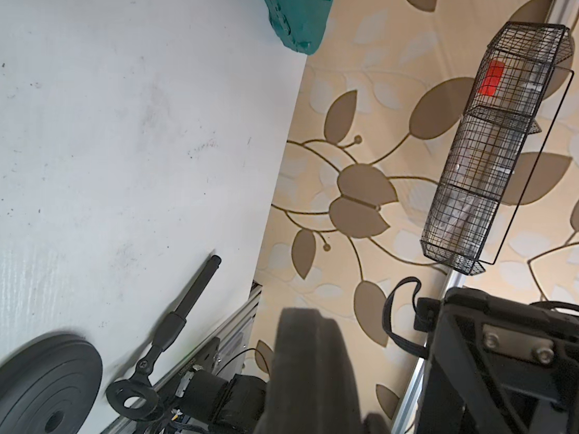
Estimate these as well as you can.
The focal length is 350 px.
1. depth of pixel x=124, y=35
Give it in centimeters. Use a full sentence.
From the look of it, pixel x=124, y=35 is 27.4 centimetres from the camera.
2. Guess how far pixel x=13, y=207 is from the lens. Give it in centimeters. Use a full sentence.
The camera's distance to pixel x=13, y=207 comes out to 23.4 centimetres.
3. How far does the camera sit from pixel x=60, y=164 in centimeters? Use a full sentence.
The distance between the lens and pixel x=60, y=164 is 25.6 centimetres.
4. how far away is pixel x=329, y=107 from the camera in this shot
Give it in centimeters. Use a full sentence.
Along the camera's viewing axis, pixel x=329, y=107 is 74.4 centimetres out.
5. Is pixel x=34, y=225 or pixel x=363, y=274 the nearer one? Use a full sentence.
The nearer to the camera, of pixel x=34, y=225 and pixel x=363, y=274, is pixel x=34, y=225.
